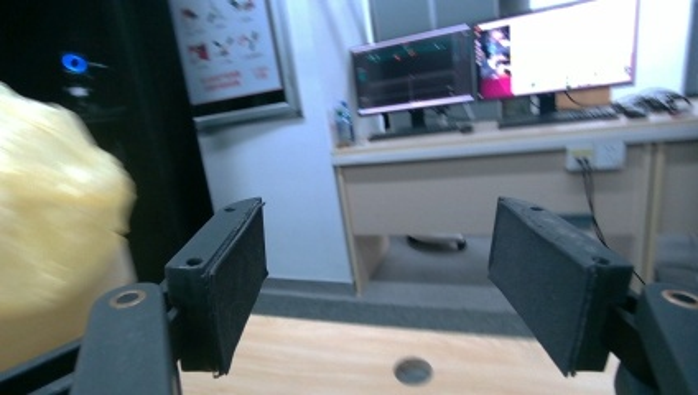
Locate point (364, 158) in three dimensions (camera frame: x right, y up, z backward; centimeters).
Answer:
(7.4, 16.9, -153.6)

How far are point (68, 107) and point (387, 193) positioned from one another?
1.277 m

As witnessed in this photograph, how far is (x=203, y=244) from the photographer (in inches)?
2.95

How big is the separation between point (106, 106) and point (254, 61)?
62.2 centimetres

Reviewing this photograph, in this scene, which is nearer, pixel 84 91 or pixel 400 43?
pixel 84 91

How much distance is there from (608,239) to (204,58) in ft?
5.956

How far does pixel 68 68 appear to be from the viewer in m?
1.311

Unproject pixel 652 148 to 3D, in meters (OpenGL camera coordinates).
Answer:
(0.993, 0.160, -1.151)

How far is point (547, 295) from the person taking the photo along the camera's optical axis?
0.078m

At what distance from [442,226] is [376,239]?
547 millimetres

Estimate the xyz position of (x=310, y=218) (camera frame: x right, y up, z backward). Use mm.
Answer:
(-179, -96, -1726)

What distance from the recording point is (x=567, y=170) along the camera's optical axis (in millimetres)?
1269

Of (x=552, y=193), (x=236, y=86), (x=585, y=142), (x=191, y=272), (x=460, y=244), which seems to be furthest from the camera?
(x=460, y=244)

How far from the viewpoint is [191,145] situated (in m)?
1.531

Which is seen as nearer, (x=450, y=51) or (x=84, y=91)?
(x=84, y=91)

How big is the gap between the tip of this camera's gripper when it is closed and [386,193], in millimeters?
1471

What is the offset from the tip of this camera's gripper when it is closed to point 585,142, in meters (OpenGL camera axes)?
(0.805, 0.199, -1.102)

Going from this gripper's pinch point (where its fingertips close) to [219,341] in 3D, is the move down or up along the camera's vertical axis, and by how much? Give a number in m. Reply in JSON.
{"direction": "down", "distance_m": 0.020}

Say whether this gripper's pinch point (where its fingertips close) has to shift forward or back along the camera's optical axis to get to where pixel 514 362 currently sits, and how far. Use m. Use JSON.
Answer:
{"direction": "forward", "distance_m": 0.338}

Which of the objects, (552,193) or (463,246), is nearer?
(552,193)

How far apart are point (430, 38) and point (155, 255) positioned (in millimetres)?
1630

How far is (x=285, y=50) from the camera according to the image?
149.5 cm

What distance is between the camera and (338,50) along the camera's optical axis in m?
1.702

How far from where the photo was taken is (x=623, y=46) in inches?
53.37

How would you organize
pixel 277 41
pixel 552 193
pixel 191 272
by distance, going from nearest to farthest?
pixel 191 272
pixel 552 193
pixel 277 41

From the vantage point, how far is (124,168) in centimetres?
153.3

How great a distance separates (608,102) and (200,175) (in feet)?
5.951
